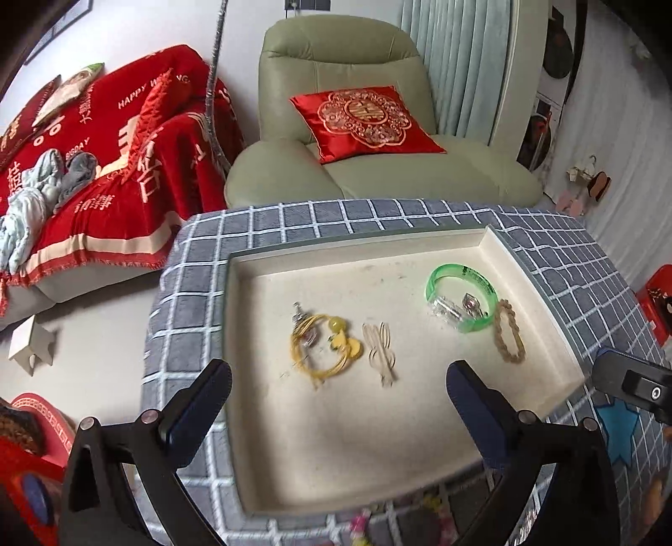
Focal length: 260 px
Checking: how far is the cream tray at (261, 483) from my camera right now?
That's 12.9 cm.
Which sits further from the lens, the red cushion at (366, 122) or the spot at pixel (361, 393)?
The red cushion at (366, 122) is more distant.
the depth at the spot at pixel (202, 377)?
8.8 cm.
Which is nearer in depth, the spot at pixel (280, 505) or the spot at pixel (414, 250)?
That would be the spot at pixel (280, 505).
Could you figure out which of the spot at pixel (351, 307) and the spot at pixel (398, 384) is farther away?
I'd go with the spot at pixel (351, 307).
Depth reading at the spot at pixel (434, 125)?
Roughly 99.4 cm from the viewpoint.
